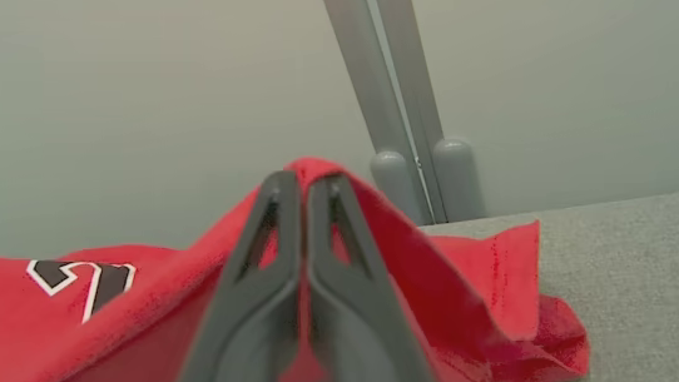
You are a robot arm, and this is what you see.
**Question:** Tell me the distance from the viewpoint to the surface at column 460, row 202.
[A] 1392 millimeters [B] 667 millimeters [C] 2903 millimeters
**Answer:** [B] 667 millimeters

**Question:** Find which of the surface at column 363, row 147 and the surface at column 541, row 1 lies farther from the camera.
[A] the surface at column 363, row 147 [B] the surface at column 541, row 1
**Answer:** [A] the surface at column 363, row 147

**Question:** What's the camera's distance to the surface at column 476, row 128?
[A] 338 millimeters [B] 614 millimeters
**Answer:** [B] 614 millimeters

